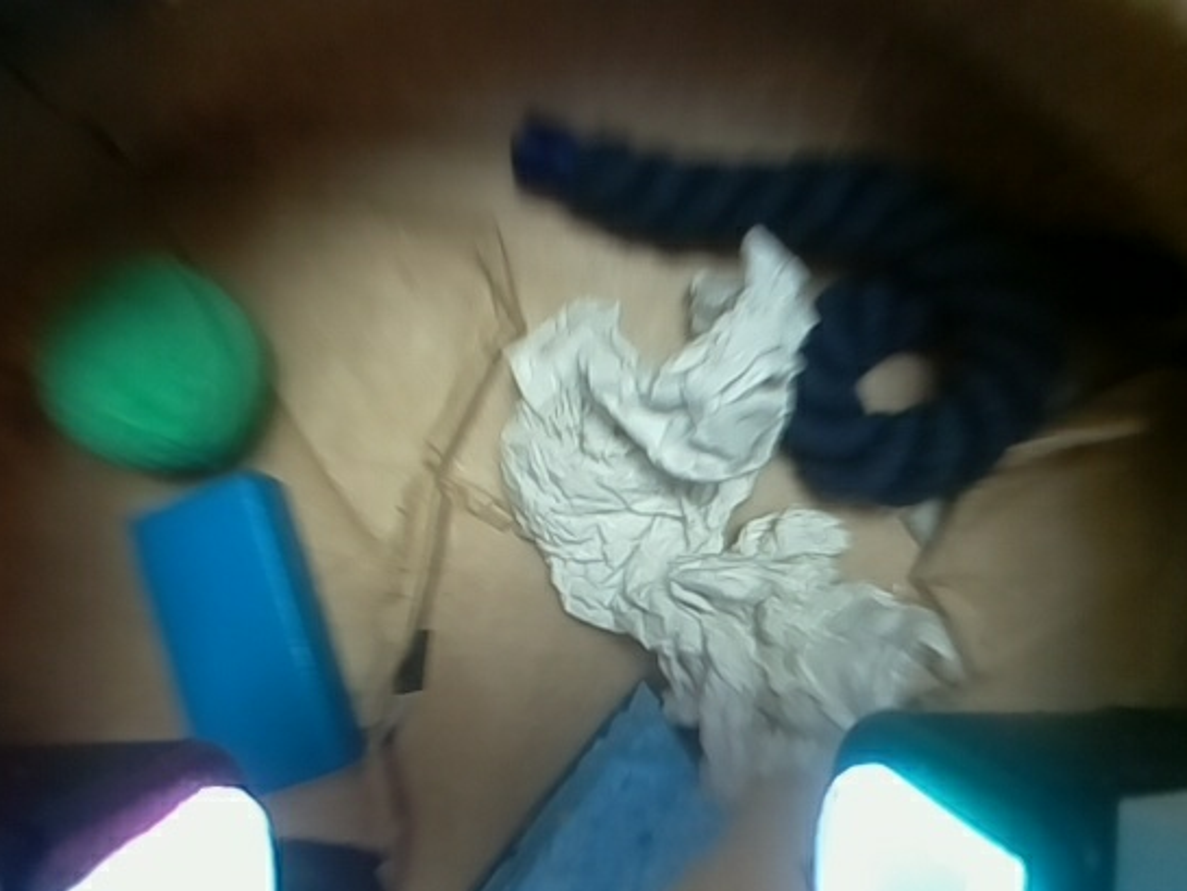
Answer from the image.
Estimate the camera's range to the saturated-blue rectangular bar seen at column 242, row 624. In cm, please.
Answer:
14.0 centimetres
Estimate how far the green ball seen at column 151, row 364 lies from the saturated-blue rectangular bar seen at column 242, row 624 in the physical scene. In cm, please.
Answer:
5.1 centimetres
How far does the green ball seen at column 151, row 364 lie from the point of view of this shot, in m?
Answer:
0.125 metres
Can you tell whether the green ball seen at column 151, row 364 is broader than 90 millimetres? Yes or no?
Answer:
No
